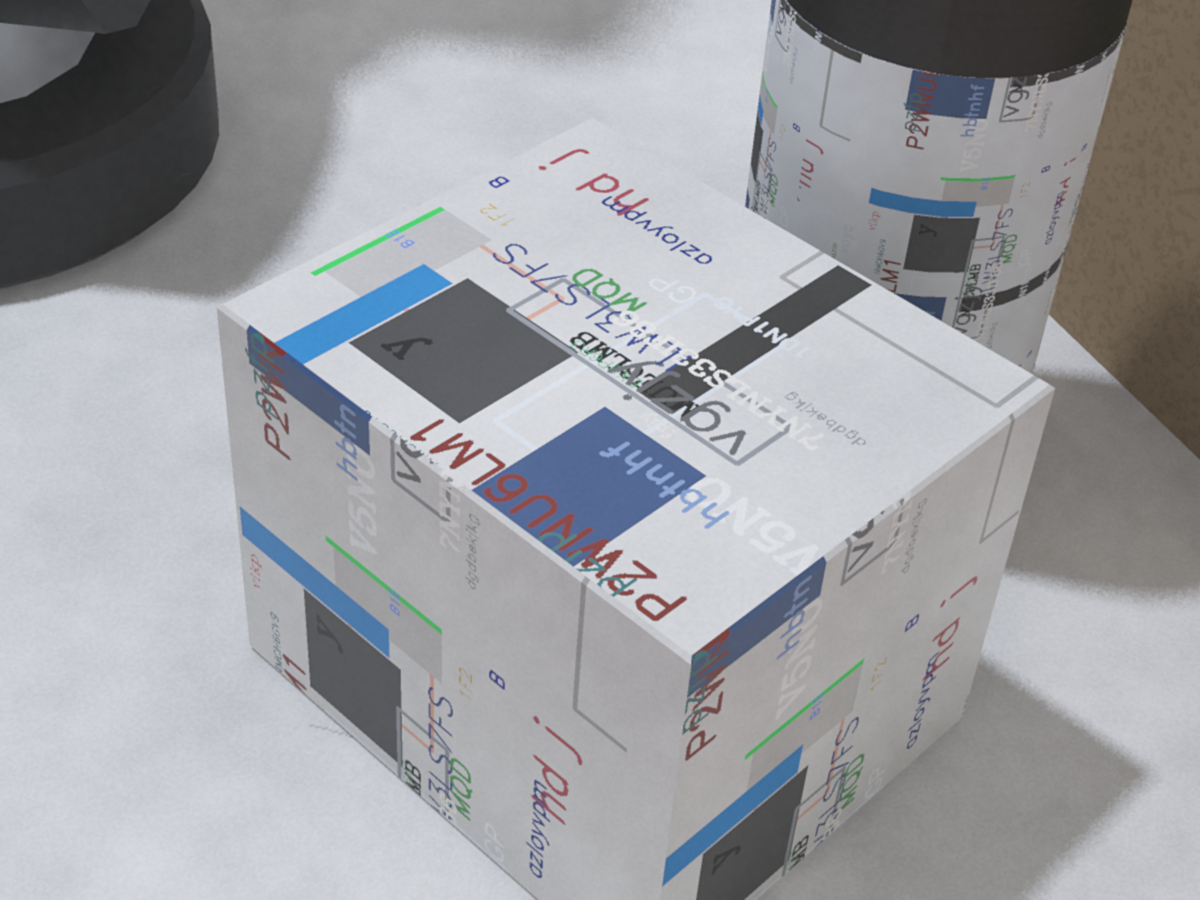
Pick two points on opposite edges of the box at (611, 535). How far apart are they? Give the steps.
True size ≈ 16.4 cm
Opposite edges: (218, 306), (946, 730)
Size in the image = √((946 - 218)² + (730 - 306)²) = 842 px
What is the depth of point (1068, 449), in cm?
45.1
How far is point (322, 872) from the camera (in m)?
0.352
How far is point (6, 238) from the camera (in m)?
0.461
